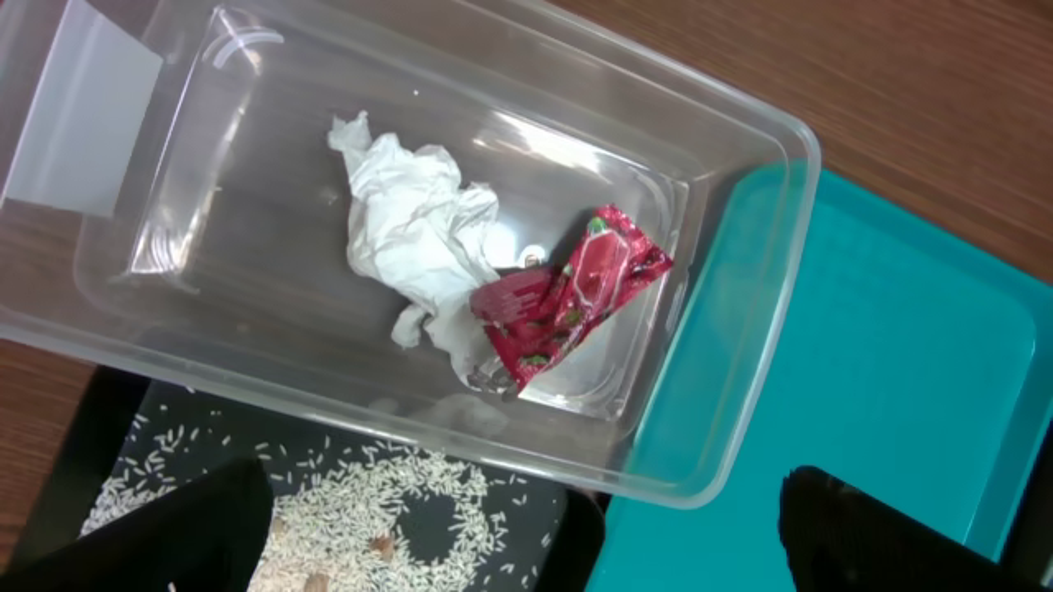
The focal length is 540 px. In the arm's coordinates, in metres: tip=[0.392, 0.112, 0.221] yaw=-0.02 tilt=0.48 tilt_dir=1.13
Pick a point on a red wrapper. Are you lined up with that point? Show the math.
Red wrapper: at (543, 306)
Spot straight below the gripper: (451, 352)
Gap right in the picture ≈ 0.048 m
Gap up in the picture ≈ 0.026 m
Picture right, in the arm's axes = (cos(yaw), sin(yaw)) = (cos(-0.02), sin(-0.02)) = (1.000, -0.020)
Picture up, in the arm's axes = (-sin(yaw), cos(yaw)) = (0.020, 1.000)
Move = gap right · picture right + gap up · picture up = 0.048 · (1.000, -0.020) + 0.026 · (0.020, 1.000) = (0.049, 0.025) m
New position = tip + move = (0.392, 0.112) + (0.049, 0.025) = (0.441, 0.137) m
Length of the move = √(0.049² + 0.025²) = 0.055 m
Lined up (within 0.02 m)? 0.055 ≥ 0.02, so no
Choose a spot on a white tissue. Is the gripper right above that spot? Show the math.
White tissue: at (418, 221)
Spot straight below the gripper: (451, 352)
Gap right in the picture ≈ -0.017 m
Gap up in the picture ≈ 0.068 m
Picture right, in the arm's axes = (cos(yaw), sin(yaw)) = (cos(-0.02), sin(-0.02)) = (1.000, -0.020)
Picture up, in the arm's axes = (-sin(yaw), cos(yaw)) = (0.020, 1.000)
Move = gap right · picture right + gap up · picture up = -0.017 · (1.000, -0.020) + 0.068 · (0.020, 1.000) = (-0.016, 0.068) m
New position = tip + move = (0.392, 0.112) + (-0.016, 0.068) = (0.376, 0.180) m
Length of the move = √((-0.016)² + 0.068²) = 0.070 m
Lined up (within 0.02 m)? 0.070 ≥ 0.02, so no
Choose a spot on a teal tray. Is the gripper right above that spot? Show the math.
Teal tray: at (905, 403)
Spot straight below the gripper: (451, 352)
Gap right in the picture ≈ 0.329 m
Gap up in the picture ≈ -0.047 m
Picture right, in the arm's axes = (cos(yaw), sin(yaw)) = (cos(-0.02), sin(-0.02)) = (1.000, -0.020)
Picture up, in the arm's axes = (-sin(yaw), cos(yaw)) = (0.020, 1.000)
Move = gap right · picture right + gap up · picture up = 0.329 · (1.000, -0.020) + (-0.047) · (0.020, 1.000) = (0.328, -0.054) m
New position = tip + move = (0.392, 0.112) + (0.328, -0.054) = (0.720, 0.058) m
Length of the move = √(0.328² + (-0.054)²) = 0.332 m
Lined up (within 0.02 m)? 0.332 ≥ 0.02, so no
